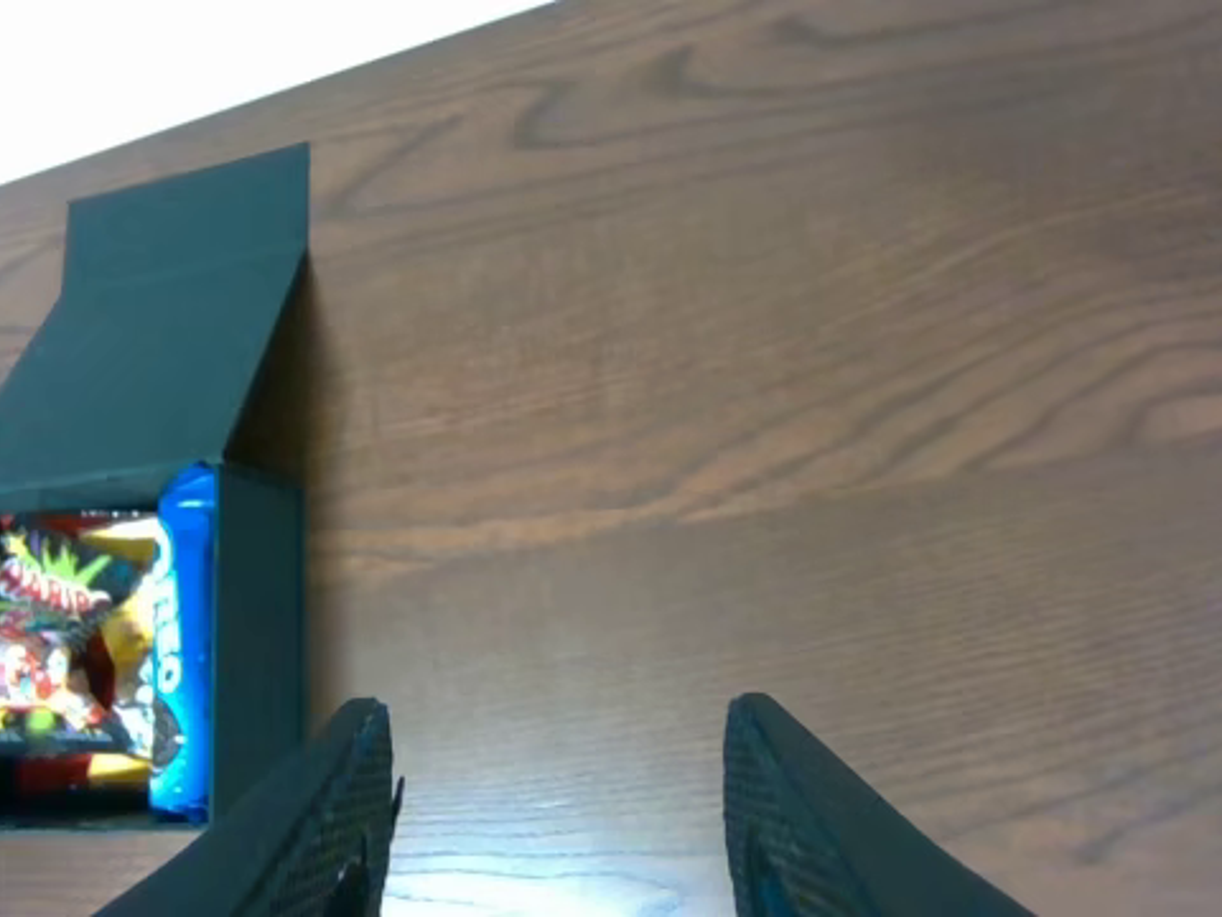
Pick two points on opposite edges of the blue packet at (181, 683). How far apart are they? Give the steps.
True size ≈ 17.3 cm
Edge pixels: (180, 816), (184, 472)
Size in pixels = √((184 - 180)² + (816 - 472)²) = 344 px
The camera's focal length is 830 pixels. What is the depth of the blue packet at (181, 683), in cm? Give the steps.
Distance from the camera = focal length · true size / size in pixels = 830 · 17.3 / 344 = 41.7 cm
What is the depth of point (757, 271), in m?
0.457
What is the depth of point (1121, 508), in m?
0.383
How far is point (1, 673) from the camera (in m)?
0.452
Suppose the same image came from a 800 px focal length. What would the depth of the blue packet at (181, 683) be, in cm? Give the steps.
Distance from the camera = focal length · true size / size in pixels = 800 · 17.3 / 344 = 40.2 cm
